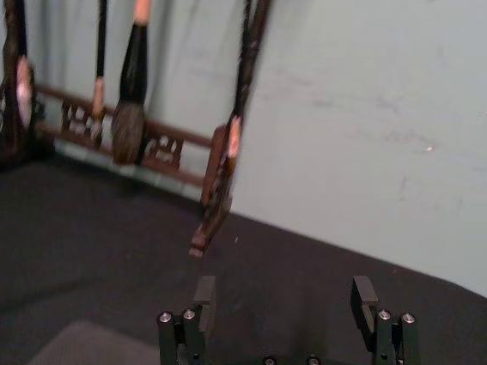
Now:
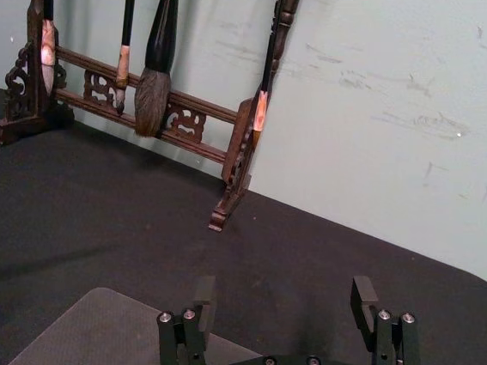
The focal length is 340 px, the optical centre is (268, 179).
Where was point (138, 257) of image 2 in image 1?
[118, 288]
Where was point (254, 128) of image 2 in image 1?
[229, 153]
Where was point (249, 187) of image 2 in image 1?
[230, 209]
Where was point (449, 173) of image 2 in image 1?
[423, 185]
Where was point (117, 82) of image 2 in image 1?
[93, 114]
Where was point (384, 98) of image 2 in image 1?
[355, 116]
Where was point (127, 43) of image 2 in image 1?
[101, 76]
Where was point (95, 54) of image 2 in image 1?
[73, 85]
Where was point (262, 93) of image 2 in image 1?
[235, 119]
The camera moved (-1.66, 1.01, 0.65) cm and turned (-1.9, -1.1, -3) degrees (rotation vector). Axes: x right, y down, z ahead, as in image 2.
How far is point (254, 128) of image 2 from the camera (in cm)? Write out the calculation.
Same point in image 1: (229, 153)
Lens distortion: small
Without the rotation = (229, 153) rotated by (1.9, 1.1, 3) degrees = (237, 140)
Parallax in x = 237 - 254 = -17 px
Pixels from centre = 237 - 268 = -31 px
Depth = (focal length · move right - pixels from centre · move ahead) / parallax = (340 · (-1.66) - (-31) · 0.65) / (-17) = (-564.4 - (-20.15)) / (-17) = -544.25 / (-17) = 32.0 cm
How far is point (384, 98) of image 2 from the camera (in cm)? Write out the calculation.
Same point in image 1: (355, 116)
Lens distortion: small
Without the rotation = (355, 116) rotated by (1.9, 1.1, 3) degrees = (366, 109)
Parallax in x = 366 - 384 = -18 px
Pixels from centre = 366 - 268 = 98 px
Depth = (focal length · move right - pixels from centre · move ahead) / parallax = (340 · (-1.66) - 98 · 0.65) / (-18) = (-564.4 - 63.7) / (-18) = -628.1 / (-18) = 34.9 cm
